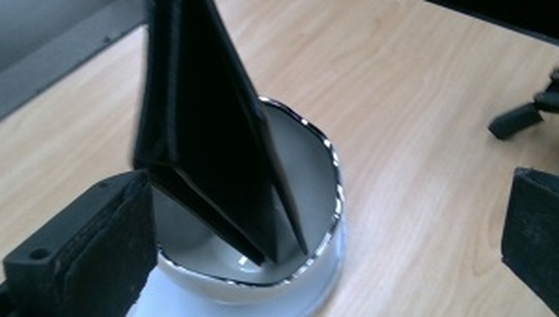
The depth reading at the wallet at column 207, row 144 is 16.9 cm.
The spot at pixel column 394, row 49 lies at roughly 45.2 cm from the camera.
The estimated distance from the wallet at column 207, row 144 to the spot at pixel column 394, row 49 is 34.4 cm.
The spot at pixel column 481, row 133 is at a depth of 37.4 cm.
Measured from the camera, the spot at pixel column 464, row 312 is 28.1 cm away.
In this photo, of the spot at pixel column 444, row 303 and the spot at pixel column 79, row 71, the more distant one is the spot at pixel column 79, row 71.
